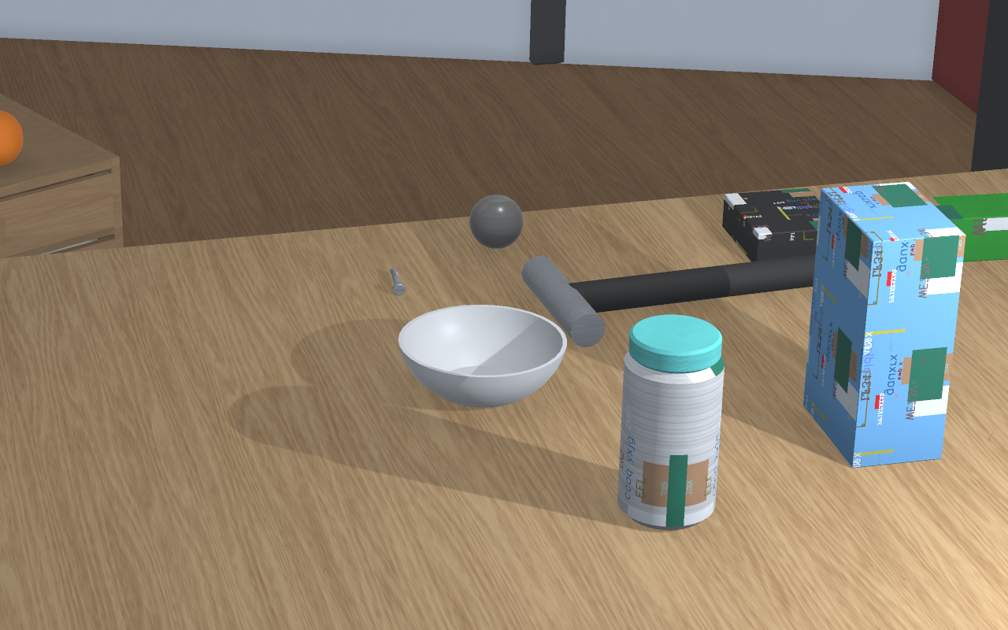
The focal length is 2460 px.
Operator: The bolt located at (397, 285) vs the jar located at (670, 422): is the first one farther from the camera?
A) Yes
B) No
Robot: A) Yes
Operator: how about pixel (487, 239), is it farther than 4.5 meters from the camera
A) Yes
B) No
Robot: B) No
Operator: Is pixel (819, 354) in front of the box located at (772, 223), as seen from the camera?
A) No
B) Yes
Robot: B) Yes
